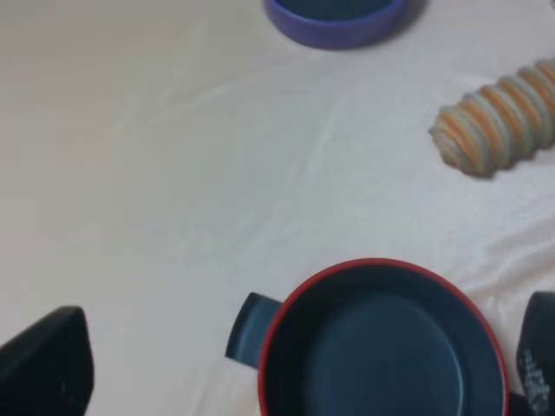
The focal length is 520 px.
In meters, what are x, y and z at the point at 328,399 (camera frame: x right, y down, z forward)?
(0.032, 0.131, 0.367)

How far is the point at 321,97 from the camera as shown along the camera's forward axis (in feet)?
1.483

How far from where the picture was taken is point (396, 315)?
15.01 inches

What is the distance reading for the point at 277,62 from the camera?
0.465m

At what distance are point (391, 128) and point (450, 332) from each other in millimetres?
171

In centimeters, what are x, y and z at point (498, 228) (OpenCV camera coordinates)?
(16.5, 1.3, 40.6)

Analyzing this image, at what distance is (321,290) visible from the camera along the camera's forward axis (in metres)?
0.353

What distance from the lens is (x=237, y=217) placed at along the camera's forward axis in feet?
1.372

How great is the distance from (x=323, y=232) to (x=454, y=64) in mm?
191

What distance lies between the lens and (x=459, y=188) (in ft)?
1.372

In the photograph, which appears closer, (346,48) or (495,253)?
(495,253)

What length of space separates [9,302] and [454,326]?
0.325 metres

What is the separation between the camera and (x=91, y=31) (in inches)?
19.10

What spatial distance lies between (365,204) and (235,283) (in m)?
0.120

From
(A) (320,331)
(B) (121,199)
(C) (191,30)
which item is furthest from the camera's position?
(C) (191,30)

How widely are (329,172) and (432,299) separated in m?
0.132

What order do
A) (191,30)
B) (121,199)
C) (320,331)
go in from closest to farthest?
(320,331) → (121,199) → (191,30)

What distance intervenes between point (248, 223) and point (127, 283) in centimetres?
10.3

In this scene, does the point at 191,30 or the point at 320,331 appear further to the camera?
the point at 191,30

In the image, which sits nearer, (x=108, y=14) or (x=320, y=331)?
(x=320, y=331)

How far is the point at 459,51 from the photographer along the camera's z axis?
1.515 ft

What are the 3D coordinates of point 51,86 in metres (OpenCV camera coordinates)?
(-0.203, -0.110, 0.467)

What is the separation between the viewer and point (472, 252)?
400 millimetres
